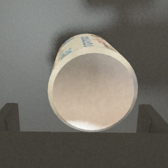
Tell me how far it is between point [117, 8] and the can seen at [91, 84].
about 13.0 centimetres

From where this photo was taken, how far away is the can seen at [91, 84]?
about 18.6 centimetres

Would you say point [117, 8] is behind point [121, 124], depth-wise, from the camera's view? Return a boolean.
false

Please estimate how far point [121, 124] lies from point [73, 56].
about 17.2 centimetres

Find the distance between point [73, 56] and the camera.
about 17.9 centimetres

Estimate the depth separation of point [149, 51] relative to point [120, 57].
about 11.0 centimetres

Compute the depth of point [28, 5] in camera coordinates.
about 26.9 centimetres

